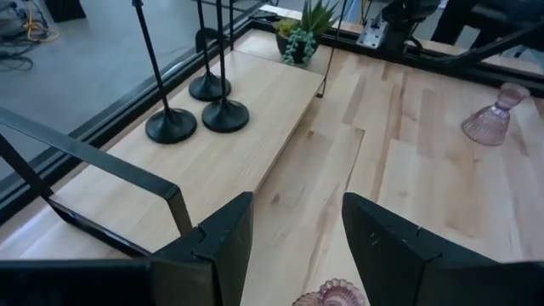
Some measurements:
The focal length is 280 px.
The separation between the fingertips and the slim black candle stick holder at <171, 126> measures 32 centimeters.
